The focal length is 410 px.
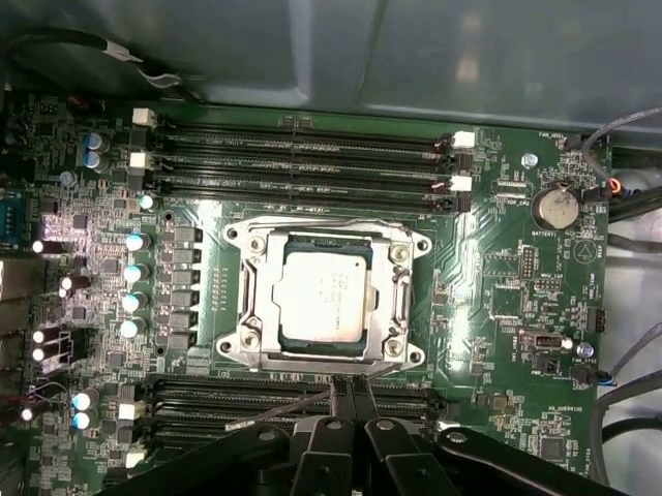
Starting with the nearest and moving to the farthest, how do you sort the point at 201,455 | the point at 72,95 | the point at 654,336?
the point at 201,455 < the point at 654,336 < the point at 72,95

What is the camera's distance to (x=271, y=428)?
0.353 ft

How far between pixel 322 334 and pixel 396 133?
10.6 centimetres

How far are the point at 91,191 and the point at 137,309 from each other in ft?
0.209

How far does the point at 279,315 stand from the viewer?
199 mm

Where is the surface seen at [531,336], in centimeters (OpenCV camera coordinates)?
(10.0, 4.0, 20.1)

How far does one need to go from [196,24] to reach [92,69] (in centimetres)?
6.4

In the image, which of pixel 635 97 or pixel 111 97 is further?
pixel 111 97

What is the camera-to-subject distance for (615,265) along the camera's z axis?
228mm

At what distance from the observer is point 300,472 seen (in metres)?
0.086

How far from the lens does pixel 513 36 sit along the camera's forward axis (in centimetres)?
13.1

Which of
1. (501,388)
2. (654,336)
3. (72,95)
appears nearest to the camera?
(654,336)

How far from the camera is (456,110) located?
0.197m

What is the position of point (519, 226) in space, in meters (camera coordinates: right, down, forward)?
(0.098, -0.015, 0.209)

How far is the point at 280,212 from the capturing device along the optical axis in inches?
8.07

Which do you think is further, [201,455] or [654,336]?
[654,336]

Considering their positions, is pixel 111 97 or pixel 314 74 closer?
pixel 314 74

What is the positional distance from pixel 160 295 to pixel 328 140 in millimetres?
113

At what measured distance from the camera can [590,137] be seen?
191mm

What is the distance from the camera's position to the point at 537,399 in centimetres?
21.1

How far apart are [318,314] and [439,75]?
117mm

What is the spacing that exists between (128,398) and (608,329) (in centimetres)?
25.3

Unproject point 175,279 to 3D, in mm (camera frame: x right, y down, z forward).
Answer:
(-74, 11, 197)
